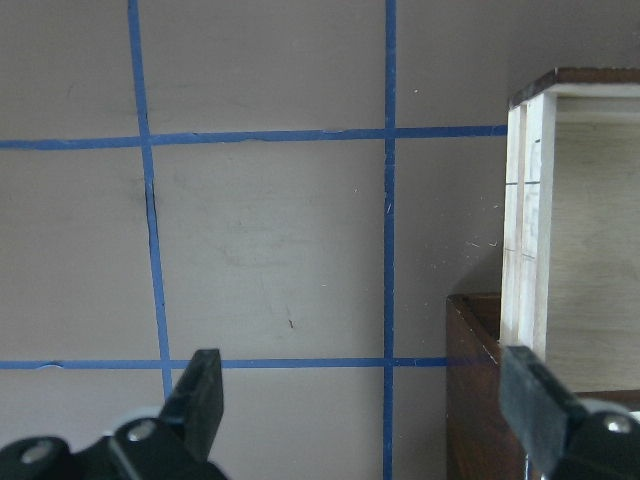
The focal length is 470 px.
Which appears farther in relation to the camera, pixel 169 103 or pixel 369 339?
pixel 369 339

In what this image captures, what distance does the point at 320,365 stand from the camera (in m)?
0.50

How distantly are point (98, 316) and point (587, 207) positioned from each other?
47.1cm

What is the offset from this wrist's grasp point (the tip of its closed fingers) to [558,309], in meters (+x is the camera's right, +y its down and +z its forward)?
(0.163, 0.015, 0.194)

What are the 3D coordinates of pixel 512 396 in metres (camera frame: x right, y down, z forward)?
(0.052, 0.045, 0.132)

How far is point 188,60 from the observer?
442mm

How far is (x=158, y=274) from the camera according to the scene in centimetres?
48.3

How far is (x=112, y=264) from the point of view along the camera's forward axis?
482 mm

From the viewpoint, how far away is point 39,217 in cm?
47.4

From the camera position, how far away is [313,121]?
17.72 inches

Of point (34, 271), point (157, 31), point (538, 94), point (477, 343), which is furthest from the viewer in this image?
point (34, 271)

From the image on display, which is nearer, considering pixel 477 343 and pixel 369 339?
pixel 477 343

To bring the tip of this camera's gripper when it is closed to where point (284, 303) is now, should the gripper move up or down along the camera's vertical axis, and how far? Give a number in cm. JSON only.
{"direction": "down", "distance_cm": 2.8}

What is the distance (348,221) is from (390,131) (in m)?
0.10

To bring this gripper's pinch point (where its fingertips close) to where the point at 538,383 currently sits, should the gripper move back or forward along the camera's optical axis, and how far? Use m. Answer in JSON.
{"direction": "back", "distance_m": 0.043}

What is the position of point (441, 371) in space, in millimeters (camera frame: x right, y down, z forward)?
(120, 140, 494)

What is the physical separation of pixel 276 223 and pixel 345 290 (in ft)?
0.32

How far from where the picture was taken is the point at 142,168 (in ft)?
1.52

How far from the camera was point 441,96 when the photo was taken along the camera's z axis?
0.44 m

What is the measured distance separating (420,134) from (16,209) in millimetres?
412

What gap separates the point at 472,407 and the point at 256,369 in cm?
22.4

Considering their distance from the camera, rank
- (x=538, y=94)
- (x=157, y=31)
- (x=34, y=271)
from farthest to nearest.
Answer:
(x=34, y=271) > (x=157, y=31) > (x=538, y=94)

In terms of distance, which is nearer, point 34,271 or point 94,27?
point 94,27

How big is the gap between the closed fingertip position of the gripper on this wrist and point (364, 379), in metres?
0.36

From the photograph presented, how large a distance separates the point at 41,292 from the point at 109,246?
0.09 metres

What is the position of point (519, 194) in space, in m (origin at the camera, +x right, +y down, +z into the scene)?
(0.134, -0.031, 0.328)

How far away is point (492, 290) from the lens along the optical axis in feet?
1.56
